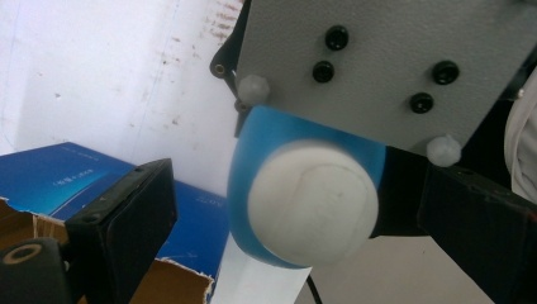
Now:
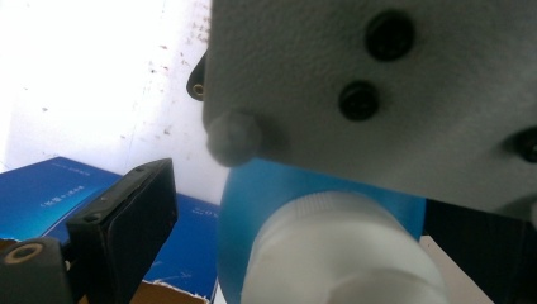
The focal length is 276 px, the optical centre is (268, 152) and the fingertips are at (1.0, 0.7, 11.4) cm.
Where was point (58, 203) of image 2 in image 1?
[69, 183]
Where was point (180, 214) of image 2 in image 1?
[182, 208]
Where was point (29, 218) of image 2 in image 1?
[42, 194]
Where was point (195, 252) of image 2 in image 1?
[200, 236]
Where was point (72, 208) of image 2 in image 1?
[82, 189]
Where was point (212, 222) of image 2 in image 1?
[216, 210]
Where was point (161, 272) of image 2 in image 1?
[169, 251]
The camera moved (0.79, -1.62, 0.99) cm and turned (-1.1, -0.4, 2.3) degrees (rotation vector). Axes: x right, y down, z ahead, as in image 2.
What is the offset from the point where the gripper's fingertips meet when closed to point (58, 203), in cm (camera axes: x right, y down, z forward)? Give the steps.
In image 1: (69, 183)
Lens distortion: small
Corrected for the turn = (69, 183) rotated by (1.1, 0.4, -2.3) degrees = (74, 185)
Parallax in y = 185 - 203 = -18 px
Pixels from centre = 185 - 152 = 33 px
Depth = (focal length · move down - pixels from centre · move ahead) / parallax = (276 · (-1.62) - 33 · 0.99) / (-18) = (-447.12 - 32.67) / (-18) = -479.79 / (-18) = 26.7 cm
Right of the camera ≈ -20.6 cm
Down from the camera ≈ 5.0 cm
Offset = (right, down, depth) - fingertips = (-20.6, 5.0, 26.7) - (1.0, 0.7, 11.4) = (-21.6, 4.3, 15.3) cm
Would closing now pinch that exact spot? no
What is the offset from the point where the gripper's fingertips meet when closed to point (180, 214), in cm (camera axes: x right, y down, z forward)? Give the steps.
In image 1: (182, 208)
Lens distortion: small, but the point shifts too little to triangulate reliably
Estimated depth ≈ 32.4 cm
Right of the camera = (x - centre x) · depth / focal length = (180 - 268) · 32.4 / 276 = -10.3 cm
Down from the camera = (y - centre y) · depth / focal length = (214 - 152) · 32.4 / 276 = 7.3 cm
Offset = (right, down, depth) - fingertips = (-10.3, 7.3, 32.4) - (1.0, 0.7, 11.4) = (-11.3, 6.6, 21.0) cm
Would closing now pinch that exact spot? no
